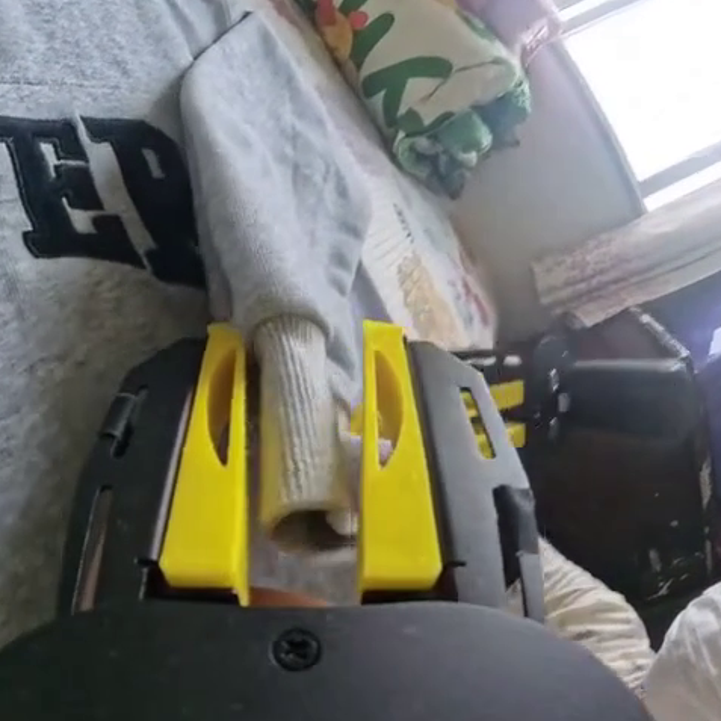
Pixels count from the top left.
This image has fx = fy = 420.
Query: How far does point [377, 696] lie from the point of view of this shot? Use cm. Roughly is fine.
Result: The depth is 4 cm.
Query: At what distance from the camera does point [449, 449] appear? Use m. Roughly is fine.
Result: The camera is 0.09 m from point [449, 449].
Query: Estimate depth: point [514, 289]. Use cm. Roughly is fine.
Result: 119 cm, roughly.
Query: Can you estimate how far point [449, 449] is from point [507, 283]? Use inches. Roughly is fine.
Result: Just about 48 in.
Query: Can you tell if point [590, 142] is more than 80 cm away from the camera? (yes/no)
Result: Yes.
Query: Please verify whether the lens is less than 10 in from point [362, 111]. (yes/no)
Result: No.
